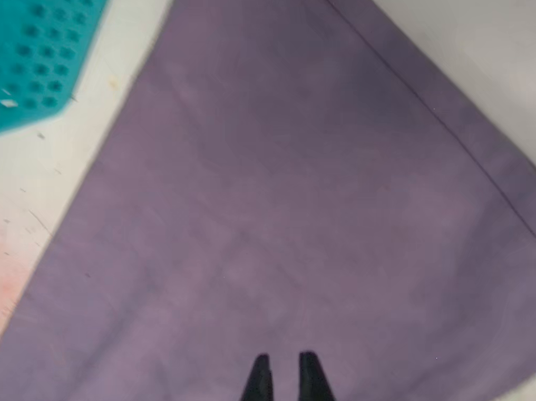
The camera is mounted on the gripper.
The off-center distance of the hem at column 485, row 161 from the gripper centerline is 0.09 meters right.
In the wrist camera image, pointing straight at the hem at column 485, row 161 requires the gripper to move up.
The camera depth at the hem at column 485, row 161 is 0.15 meters.
